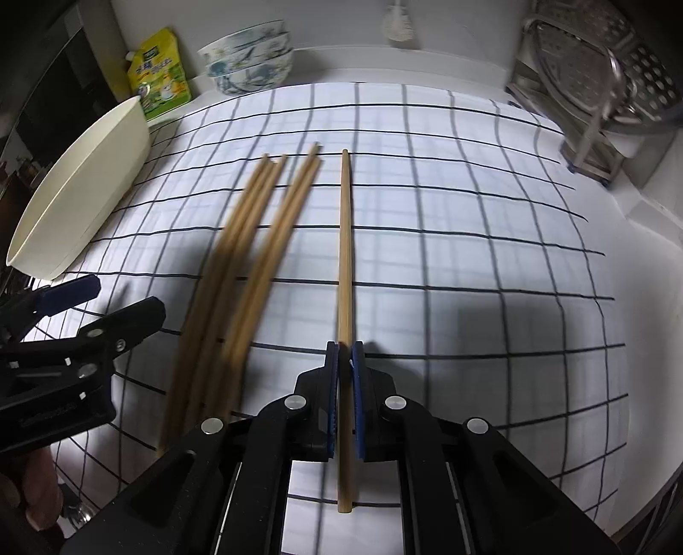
Pixel (x=127, y=218) from pixel (x=329, y=181), distance, in mm?
About 208 mm, straight-line.
Pixel (x=320, y=306) from pixel (x=132, y=289), distance, in mm?
About 152 mm, straight-line.
Pixel (x=340, y=490) from pixel (x=350, y=464), distance, in mm?
About 15 mm, straight-line.
does pixel (x=320, y=306) exceed 70 mm in distance from the camera
Yes.
which is deeper pixel (x=340, y=490) or pixel (x=197, y=308)
Pixel (x=197, y=308) is further away.
Tell me if pixel (x=350, y=464) is beyond 50 mm from the camera.
Yes.
From where this photo was taken, how far away is pixel (x=329, y=181), in mm?
181 mm from the camera.
